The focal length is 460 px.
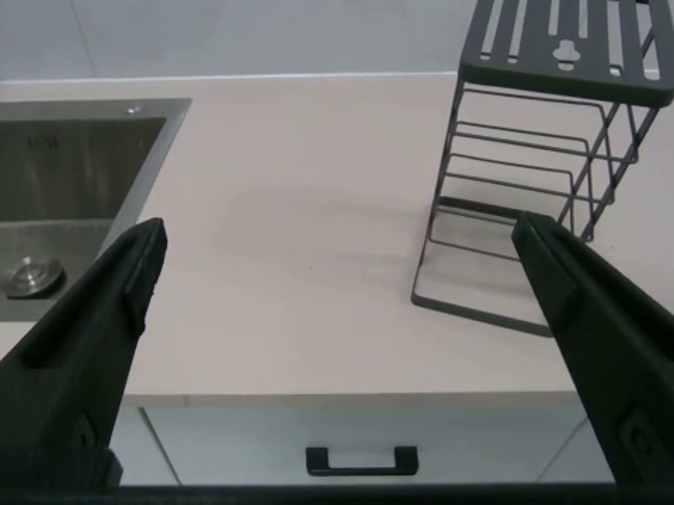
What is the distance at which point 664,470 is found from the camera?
78 millimetres

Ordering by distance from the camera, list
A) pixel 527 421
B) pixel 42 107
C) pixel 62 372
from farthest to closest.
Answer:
pixel 42 107, pixel 527 421, pixel 62 372

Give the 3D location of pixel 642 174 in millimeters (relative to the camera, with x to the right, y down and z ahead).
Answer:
(349, -89, 551)

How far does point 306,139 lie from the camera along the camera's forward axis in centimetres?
58.5

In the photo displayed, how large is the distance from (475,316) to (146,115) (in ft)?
1.653

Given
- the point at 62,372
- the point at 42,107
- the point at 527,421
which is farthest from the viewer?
the point at 42,107

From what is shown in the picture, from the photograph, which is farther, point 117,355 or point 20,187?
point 20,187

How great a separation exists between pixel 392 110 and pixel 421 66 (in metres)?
0.168

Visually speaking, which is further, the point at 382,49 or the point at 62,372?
the point at 382,49

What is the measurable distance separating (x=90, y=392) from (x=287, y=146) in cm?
51.8

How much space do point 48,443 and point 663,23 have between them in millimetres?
368

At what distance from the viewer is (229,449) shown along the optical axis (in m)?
0.402

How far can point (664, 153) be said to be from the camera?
0.585 metres

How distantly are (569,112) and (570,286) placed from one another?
652mm

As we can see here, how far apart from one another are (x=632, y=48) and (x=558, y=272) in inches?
9.13

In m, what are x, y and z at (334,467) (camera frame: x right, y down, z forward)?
(-0.001, 0.193, 0.414)

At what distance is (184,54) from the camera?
2.339 ft

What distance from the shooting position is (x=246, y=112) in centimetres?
64.0

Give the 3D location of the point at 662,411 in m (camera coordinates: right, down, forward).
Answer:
(0.053, 0.026, 0.078)

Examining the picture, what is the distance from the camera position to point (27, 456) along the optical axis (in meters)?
0.061

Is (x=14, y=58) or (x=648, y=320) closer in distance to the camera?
(x=648, y=320)

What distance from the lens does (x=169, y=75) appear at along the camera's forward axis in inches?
28.73

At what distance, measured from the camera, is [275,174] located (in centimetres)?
52.8
